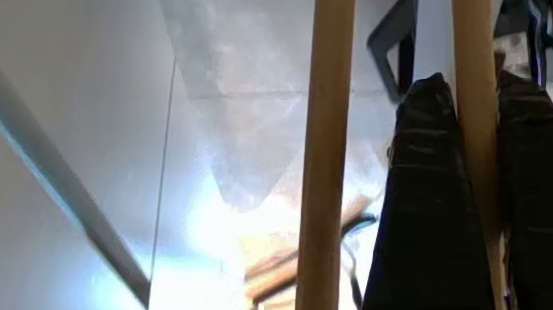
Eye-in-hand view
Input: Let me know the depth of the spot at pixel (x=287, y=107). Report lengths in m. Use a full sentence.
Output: The spot at pixel (x=287, y=107) lies at roughly 1.20 metres from the camera.
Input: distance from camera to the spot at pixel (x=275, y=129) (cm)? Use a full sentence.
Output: The z-distance from the camera to the spot at pixel (x=275, y=129) is 126 centimetres.
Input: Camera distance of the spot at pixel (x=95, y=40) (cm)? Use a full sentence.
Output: Seen from the camera, the spot at pixel (x=95, y=40) lies at a depth of 63 centimetres.
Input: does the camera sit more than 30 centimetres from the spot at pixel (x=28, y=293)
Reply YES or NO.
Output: YES
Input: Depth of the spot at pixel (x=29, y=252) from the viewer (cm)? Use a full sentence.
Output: In this image, the depth of the spot at pixel (x=29, y=252) is roughly 48 centimetres.
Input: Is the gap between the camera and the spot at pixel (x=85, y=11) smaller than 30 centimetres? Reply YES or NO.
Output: NO
